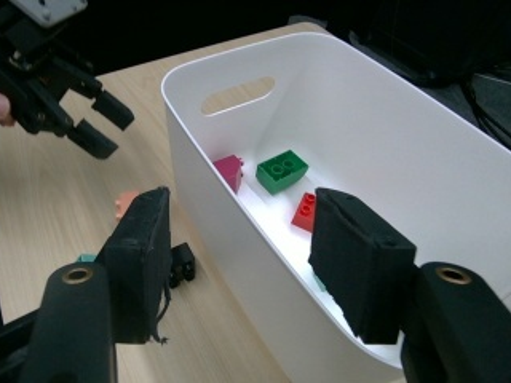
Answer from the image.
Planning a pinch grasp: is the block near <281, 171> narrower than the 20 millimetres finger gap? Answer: Nope
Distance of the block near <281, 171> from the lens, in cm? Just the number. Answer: 37.3
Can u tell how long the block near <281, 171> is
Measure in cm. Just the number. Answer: 5.4
